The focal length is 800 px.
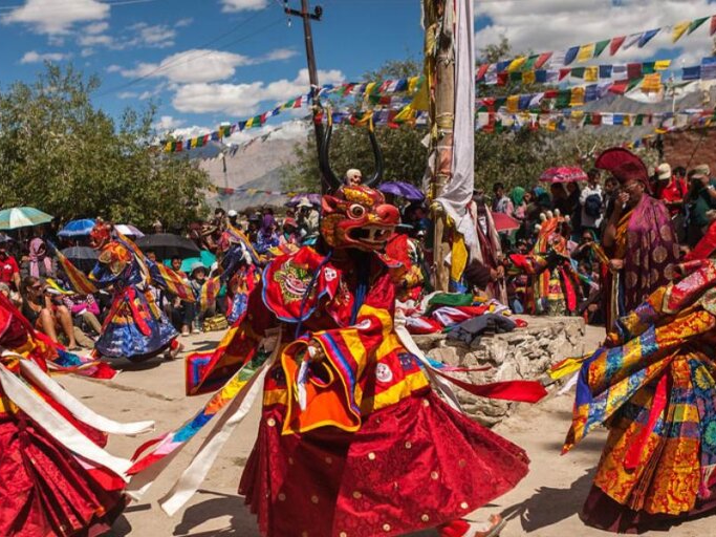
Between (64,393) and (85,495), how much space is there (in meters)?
0.59

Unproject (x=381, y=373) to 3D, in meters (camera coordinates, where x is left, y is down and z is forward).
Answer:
(-0.11, 0.53, 4.03)

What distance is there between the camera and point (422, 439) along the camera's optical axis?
395cm

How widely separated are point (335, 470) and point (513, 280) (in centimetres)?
834

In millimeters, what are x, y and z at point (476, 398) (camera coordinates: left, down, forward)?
(-981, 1075, 6730)

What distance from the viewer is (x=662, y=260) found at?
475 centimetres

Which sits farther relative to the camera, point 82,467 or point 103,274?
point 103,274

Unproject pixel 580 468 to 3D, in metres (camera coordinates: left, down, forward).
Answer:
(-1.52, 1.36, 5.57)

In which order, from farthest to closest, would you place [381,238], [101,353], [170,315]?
[170,315] > [101,353] > [381,238]

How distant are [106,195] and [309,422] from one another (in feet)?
57.8

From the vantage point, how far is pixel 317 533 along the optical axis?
384 cm

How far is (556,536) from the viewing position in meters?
4.43

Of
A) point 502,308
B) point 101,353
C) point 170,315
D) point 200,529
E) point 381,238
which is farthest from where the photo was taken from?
point 170,315

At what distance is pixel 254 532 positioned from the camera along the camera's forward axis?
471 cm

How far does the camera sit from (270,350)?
4248 millimetres

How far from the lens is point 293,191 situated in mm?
36587

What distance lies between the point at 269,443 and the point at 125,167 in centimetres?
1814

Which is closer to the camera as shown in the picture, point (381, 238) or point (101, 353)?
point (381, 238)

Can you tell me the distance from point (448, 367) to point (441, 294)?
2623 mm

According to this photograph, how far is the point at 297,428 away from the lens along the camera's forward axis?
12.7 ft

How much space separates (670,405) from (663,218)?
3.70 feet

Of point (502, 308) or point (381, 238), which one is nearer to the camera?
point (381, 238)

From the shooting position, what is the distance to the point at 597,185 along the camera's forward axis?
40.2 feet
